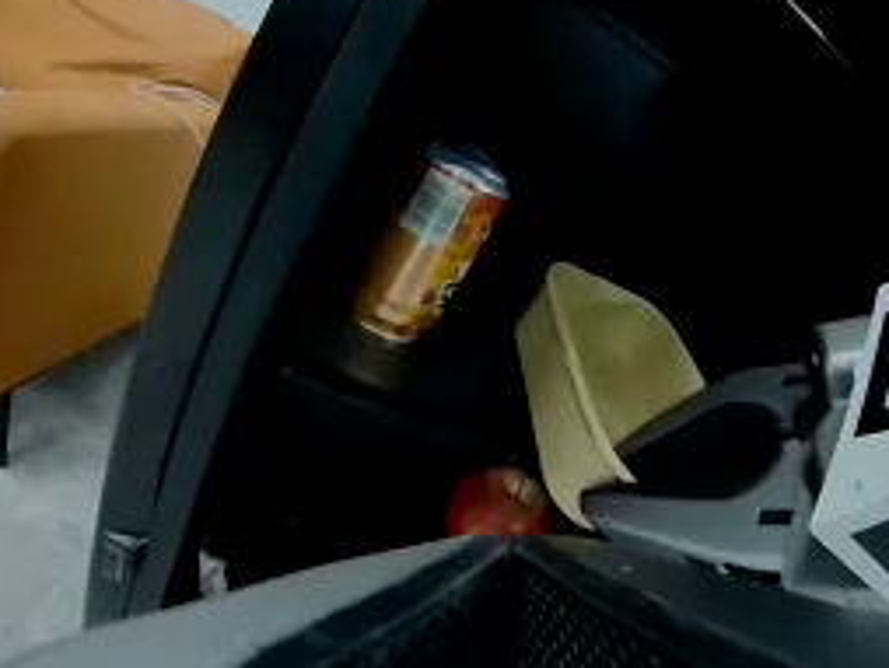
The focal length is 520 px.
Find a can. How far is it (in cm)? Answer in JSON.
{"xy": [435, 246], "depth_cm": 28.8}
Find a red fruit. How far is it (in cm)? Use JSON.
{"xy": [495, 505], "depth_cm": 35.3}
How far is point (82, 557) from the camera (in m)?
0.556
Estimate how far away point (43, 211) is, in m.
0.494
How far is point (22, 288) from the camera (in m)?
0.509
